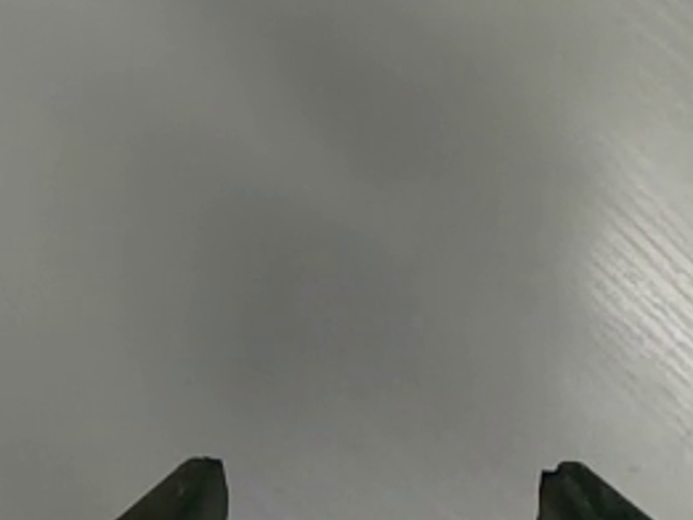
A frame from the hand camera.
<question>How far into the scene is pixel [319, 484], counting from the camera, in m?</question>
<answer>Close to 0.256 m.</answer>
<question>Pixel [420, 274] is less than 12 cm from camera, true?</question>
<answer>No.</answer>
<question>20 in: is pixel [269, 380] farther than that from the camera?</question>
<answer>No.</answer>
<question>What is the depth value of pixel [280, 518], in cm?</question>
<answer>Around 25.9 cm.</answer>
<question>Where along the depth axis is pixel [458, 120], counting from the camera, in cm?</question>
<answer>24.3 cm from the camera.</answer>
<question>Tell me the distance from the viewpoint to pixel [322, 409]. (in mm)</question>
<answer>It's roughly 254 mm from the lens.</answer>
